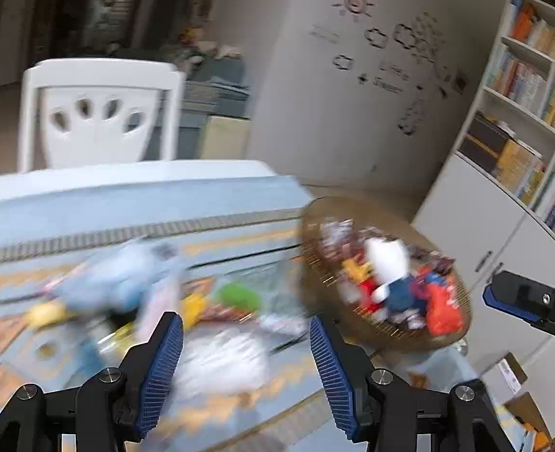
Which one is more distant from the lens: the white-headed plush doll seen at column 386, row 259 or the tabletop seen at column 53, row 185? tabletop
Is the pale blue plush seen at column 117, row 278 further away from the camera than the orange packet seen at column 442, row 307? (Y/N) N
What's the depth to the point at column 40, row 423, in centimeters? 4.3
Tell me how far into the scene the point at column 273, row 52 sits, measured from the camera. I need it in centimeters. 171.9
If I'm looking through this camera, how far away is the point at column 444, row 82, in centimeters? 267.4
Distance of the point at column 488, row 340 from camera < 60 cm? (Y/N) N
